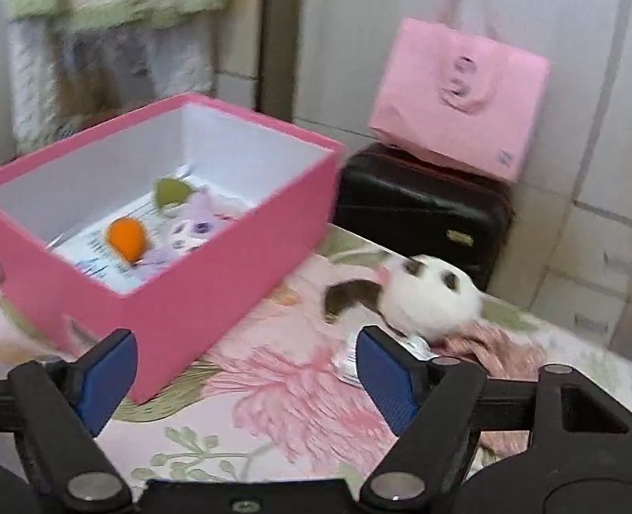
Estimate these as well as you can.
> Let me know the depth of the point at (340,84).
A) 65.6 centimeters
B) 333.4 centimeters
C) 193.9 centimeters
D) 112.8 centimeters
D) 112.8 centimeters
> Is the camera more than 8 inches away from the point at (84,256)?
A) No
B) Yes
B) Yes
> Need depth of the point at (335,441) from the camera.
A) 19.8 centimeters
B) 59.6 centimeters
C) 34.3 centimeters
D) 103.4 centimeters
C) 34.3 centimeters
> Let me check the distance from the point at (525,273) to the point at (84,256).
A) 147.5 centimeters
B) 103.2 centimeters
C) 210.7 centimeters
B) 103.2 centimeters
